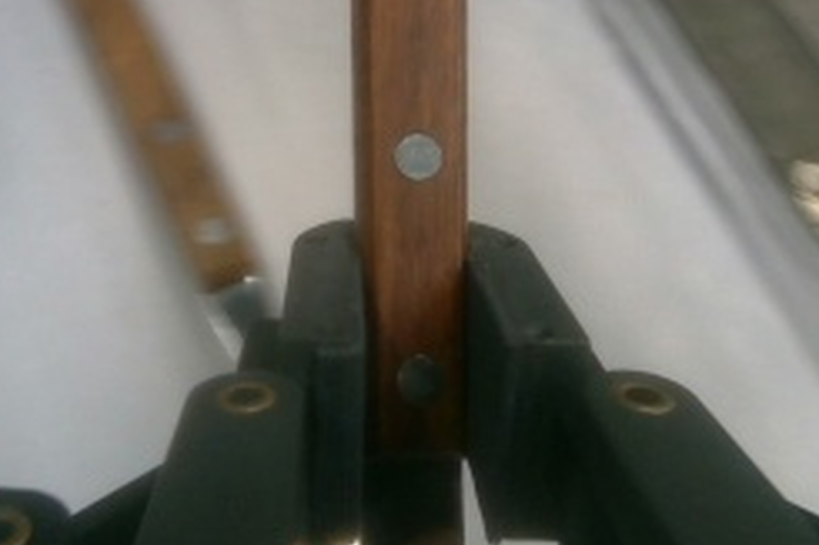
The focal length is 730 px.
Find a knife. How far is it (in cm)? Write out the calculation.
Position in the image: (152, 105)
Edges: (142, 158), (203, 131)
Size in pixels = √((203 − 142)² + (158 − 131)²) = 67 px
Real size ≈ 1.5 cm
Depth = focal length × real size / size in pixels = 730 × 1.5 / 67 = 16.3 cm
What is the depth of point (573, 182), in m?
0.192
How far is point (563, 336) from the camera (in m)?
0.074
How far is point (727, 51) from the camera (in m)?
0.207
